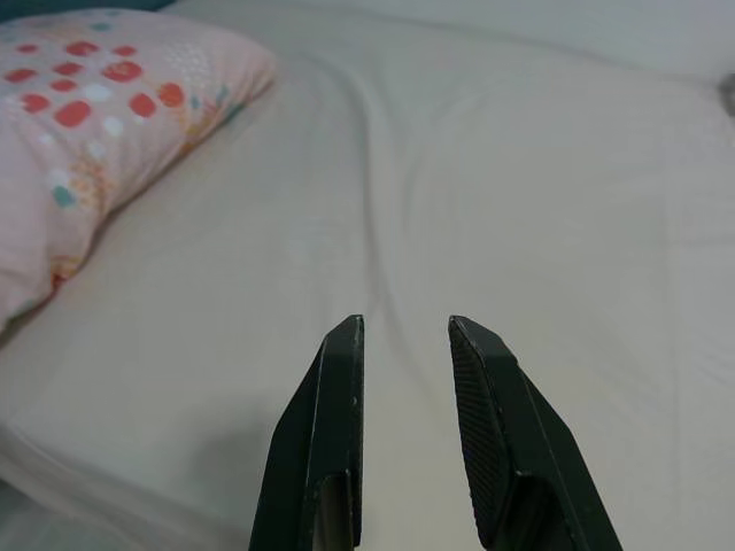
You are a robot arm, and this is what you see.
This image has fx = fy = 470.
The point at (563,271) sits 48.1 centimetres from the camera.
The point at (296,333) sits 42.5 centimetres from the camera.
The point at (549,318) sits 44.1 centimetres from the camera.
The point at (120,323) sits 44.1 centimetres from the camera.
The point at (663,209) sits 55.5 centimetres from the camera.
The point at (293,22) sits 84.8 centimetres from the camera.
The range from the camera to the point at (392,160) is 58.7 centimetres.
The point at (296,333) and the point at (293,22) are 66.7 centimetres apart.
